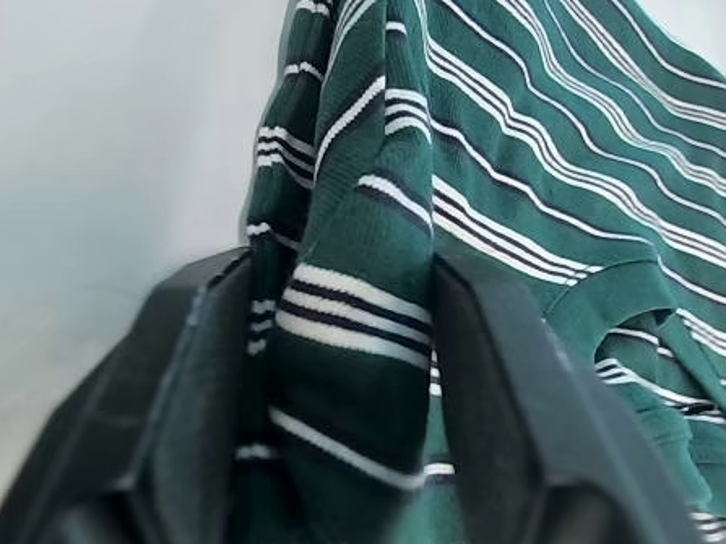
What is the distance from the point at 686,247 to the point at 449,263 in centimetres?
19.6

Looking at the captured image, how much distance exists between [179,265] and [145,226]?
11mm

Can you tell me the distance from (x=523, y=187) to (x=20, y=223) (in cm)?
13.8

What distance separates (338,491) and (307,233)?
0.05 metres

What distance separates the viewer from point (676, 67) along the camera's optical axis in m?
0.26

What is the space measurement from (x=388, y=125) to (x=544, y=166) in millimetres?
92

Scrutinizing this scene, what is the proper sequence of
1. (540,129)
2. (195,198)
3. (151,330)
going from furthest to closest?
(540,129) → (195,198) → (151,330)

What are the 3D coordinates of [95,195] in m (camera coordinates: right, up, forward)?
(-0.052, 0.015, 0.091)

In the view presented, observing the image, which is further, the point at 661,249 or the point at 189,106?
the point at 661,249

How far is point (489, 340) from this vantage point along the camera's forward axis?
6.8 cm

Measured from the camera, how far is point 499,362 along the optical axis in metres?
0.07

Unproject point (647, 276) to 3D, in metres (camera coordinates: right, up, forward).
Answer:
(0.105, -0.002, 0.192)

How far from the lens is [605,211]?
19.1 centimetres

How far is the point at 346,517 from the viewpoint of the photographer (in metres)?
0.09

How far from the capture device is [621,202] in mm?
200

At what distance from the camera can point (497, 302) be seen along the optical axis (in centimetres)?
7.4

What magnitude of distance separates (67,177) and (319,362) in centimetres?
5.9

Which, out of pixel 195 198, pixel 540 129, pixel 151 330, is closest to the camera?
pixel 151 330

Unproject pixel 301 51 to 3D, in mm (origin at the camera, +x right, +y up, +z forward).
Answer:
(-15, 54, 117)

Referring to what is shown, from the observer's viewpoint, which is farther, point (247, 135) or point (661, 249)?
point (661, 249)

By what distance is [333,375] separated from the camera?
8.0cm

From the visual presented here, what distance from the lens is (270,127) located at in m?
0.11
